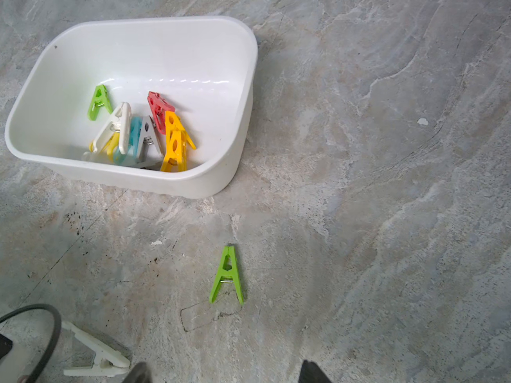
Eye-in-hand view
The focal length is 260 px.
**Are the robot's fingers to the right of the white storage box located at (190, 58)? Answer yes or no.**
yes

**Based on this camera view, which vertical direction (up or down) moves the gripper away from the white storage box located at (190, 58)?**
down

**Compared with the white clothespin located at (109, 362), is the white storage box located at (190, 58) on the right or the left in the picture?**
right

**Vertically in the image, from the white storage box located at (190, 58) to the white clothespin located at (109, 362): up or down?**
down

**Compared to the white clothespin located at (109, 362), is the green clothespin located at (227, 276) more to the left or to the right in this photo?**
right

